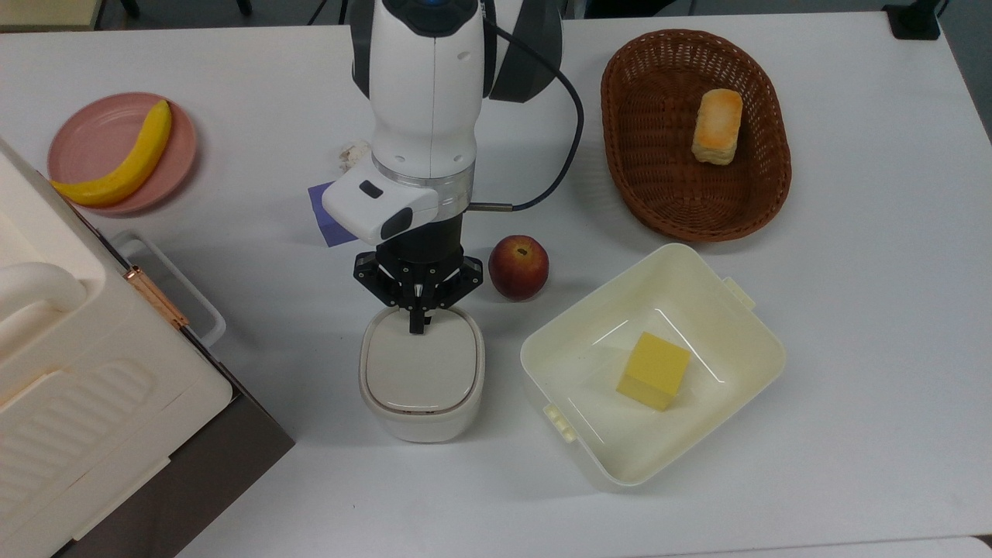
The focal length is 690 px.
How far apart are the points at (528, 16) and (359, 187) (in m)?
0.20
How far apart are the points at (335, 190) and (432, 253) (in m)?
0.10
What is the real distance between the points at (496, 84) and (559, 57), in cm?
6.0
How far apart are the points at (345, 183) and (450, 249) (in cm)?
11.7
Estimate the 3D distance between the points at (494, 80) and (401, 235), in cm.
15.5
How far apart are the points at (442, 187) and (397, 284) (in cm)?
17.8
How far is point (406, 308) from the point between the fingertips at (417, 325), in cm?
4.4
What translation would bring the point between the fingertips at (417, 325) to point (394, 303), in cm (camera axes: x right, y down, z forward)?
-1.8, -2.6, -4.4
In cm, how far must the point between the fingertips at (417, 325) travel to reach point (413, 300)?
5.5
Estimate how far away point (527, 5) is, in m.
0.57
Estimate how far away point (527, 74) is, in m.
0.59
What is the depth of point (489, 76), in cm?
58.2
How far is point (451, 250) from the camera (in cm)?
62.6
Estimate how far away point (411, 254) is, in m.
0.61
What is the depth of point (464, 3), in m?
0.48
